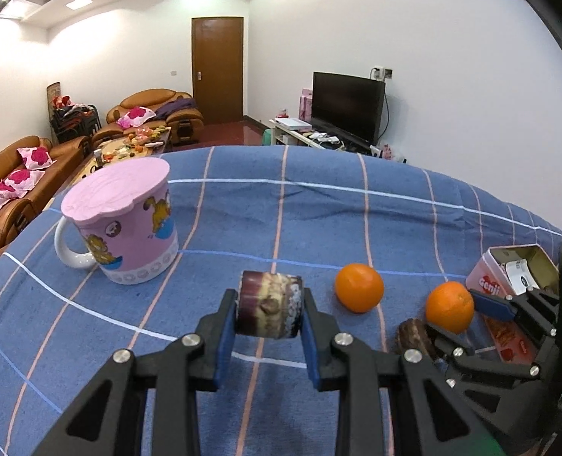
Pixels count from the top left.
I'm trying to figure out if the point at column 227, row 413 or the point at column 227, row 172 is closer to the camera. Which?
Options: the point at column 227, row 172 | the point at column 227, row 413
the point at column 227, row 413
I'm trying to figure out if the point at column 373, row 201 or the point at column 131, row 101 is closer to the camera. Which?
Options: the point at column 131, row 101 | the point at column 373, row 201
the point at column 373, row 201
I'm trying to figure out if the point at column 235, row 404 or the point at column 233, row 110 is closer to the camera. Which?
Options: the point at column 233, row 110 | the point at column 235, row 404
the point at column 235, row 404
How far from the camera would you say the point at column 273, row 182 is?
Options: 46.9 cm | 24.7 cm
24.7 cm
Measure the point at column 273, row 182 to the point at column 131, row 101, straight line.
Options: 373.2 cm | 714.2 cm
373.2 cm
